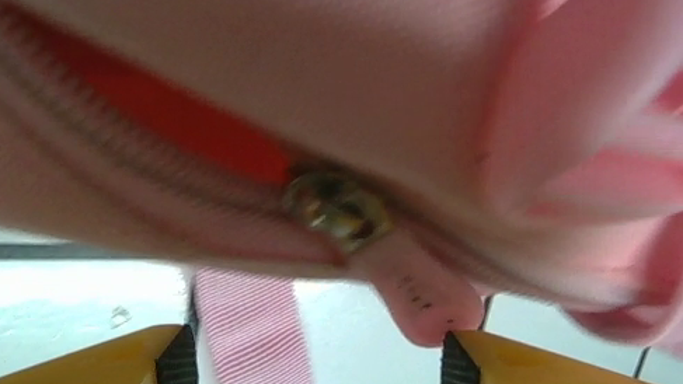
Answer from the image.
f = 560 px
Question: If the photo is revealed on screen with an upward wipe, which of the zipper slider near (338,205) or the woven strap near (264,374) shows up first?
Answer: The woven strap.

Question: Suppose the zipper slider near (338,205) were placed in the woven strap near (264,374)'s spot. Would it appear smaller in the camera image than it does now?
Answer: Yes.

